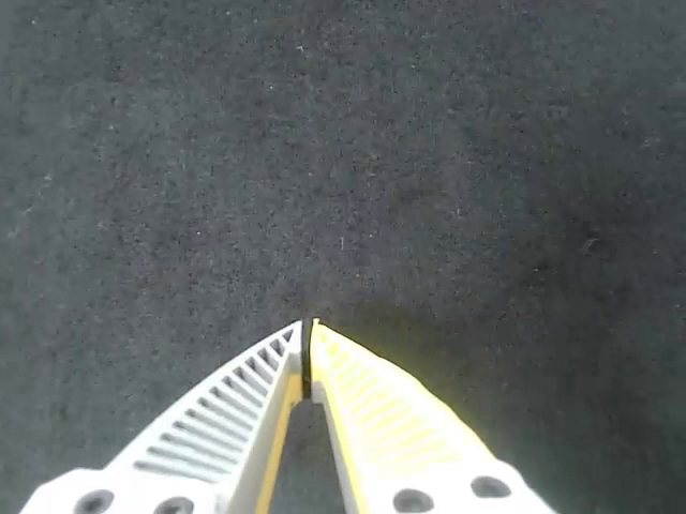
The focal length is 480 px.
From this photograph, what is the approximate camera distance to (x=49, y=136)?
0.195 metres

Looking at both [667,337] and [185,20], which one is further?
[185,20]

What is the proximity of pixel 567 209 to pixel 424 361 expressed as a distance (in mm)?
72

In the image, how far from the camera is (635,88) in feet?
0.579

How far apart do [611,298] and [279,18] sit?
16.4 centimetres

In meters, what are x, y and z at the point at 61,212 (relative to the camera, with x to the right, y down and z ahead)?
(-0.106, -0.017, 0.185)

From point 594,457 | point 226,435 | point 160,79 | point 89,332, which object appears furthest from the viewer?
point 160,79

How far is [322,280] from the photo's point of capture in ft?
0.550

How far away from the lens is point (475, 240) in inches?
6.54

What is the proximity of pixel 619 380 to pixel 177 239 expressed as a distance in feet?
0.506

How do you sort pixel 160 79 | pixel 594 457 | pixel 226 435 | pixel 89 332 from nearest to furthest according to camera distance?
pixel 226 435 → pixel 594 457 → pixel 89 332 → pixel 160 79

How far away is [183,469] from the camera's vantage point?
81 mm

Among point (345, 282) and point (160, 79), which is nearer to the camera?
point (345, 282)

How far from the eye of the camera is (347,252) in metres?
0.170

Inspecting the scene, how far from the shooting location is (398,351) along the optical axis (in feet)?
0.518

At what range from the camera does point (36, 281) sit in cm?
17.8

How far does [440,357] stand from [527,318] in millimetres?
31

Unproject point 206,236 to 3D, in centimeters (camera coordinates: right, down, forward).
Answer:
(-4.9, -0.7, 17.6)

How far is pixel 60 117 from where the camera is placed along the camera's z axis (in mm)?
197

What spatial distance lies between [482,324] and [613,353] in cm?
4.0

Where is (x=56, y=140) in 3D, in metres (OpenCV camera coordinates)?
(-0.114, -0.046, 0.194)

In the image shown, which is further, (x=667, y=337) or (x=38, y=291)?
(x=38, y=291)

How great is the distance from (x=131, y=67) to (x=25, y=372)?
124mm
